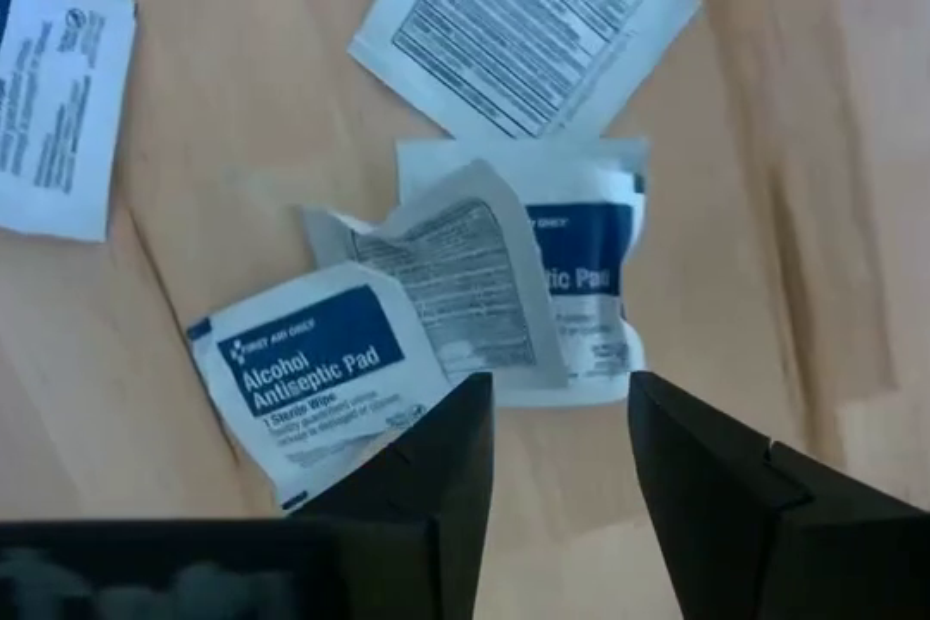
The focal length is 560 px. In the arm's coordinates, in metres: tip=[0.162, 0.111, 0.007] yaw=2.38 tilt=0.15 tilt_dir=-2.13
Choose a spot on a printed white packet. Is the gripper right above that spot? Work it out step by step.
Printed white packet: at (50, 43)
Where the gripper would land: (570, 384)
Error right in the image ≈ -0.103 m
Error up in the image ≈ 0.069 m
Image right, in the arm's axes = (cos(yaw), sin(yaw)) = (cos(2.38), sin(2.38)) = (-0.724, 0.690)
Image up, in the arm's axes = (-sin(yaw), cos(yaw)) = (-0.690, -0.724)
Move = error right · image right + error up · image up = -0.103 · (-0.724, 0.690) + 0.069 · (-0.690, -0.724) = (0.027, -0.121) m
Target = tip + move = (0.162, 0.111) + (0.027, -0.121) = (0.189, -0.010) m
Length of the move = √(0.027² + (-0.121)²) = 0.124 m
Lined up (within 0.02 m)? 0.124 ≥ 0.02, so no
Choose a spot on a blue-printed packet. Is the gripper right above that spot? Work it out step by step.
Blue-printed packet: at (314, 355)
Where the gripper would land: (570, 384)
Error right in the image ≈ -0.055 m
Error up in the image ≈ 0.006 m
Image right, in the arm's axes = (cos(yaw), sin(yaw)) = (cos(2.38), sin(2.38)) = (-0.724, 0.690)
Image up, in the arm's axes = (-sin(yaw), cos(yaw)) = (-0.690, -0.724)
Move = error right · image right + error up · image up = -0.055 · (-0.724, 0.690) + 0.006 · (-0.690, -0.724) = (0.036, -0.042) m
Target = tip + move = (0.162, 0.111) + (0.036, -0.042) = (0.198, 0.069) m
Length of the move = √(0.036² + (-0.042)²) = 0.055 m
Lined up (within 0.02 m)? 0.055 ≥ 0.02, so no
